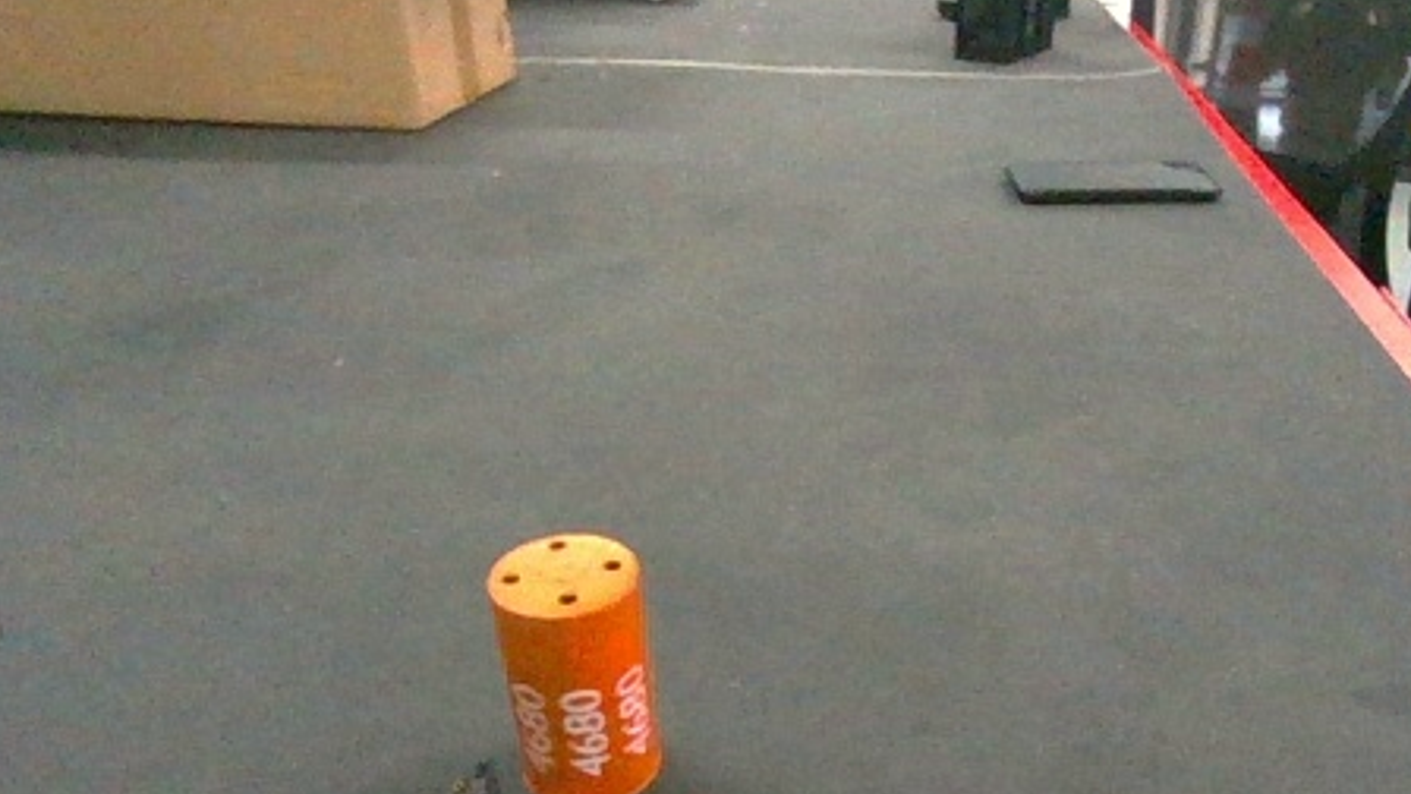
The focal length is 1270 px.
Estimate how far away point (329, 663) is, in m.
0.48
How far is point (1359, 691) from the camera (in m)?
0.48
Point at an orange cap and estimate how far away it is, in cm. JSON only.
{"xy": [565, 590], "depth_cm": 37.9}
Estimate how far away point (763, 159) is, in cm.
112.8
